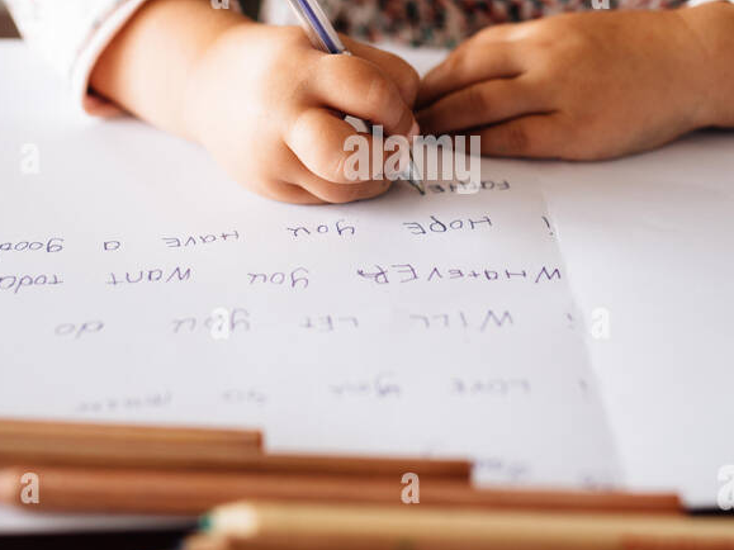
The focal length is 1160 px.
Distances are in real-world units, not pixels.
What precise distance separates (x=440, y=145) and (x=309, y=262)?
0.10 meters

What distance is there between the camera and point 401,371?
13.7 inches

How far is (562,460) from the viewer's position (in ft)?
1.04

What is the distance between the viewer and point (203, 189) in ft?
1.48

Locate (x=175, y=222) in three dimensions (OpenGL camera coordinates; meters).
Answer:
(-0.07, 0.02, -0.43)

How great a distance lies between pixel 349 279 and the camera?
393mm

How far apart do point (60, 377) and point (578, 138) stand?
23cm

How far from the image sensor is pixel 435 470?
0.30 metres

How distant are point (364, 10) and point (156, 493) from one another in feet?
1.63

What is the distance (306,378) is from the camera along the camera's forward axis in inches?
13.5

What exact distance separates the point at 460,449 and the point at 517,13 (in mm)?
444

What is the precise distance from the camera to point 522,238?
1.38 ft

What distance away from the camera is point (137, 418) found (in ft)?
1.08

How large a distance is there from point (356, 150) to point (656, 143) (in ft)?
0.45

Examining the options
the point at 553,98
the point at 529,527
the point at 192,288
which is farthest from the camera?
the point at 553,98

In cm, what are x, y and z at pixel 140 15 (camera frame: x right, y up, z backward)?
(-10, 11, -49)

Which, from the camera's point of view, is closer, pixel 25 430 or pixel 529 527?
pixel 529 527

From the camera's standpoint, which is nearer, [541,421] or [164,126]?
[541,421]

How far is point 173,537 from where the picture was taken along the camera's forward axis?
290mm

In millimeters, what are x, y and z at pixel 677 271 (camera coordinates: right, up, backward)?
(108, 1, -399)

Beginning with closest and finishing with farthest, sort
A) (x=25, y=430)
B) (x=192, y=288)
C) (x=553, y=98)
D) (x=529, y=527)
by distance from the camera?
(x=529, y=527), (x=25, y=430), (x=192, y=288), (x=553, y=98)

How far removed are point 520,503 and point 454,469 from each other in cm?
3

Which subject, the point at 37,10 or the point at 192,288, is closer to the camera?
the point at 192,288
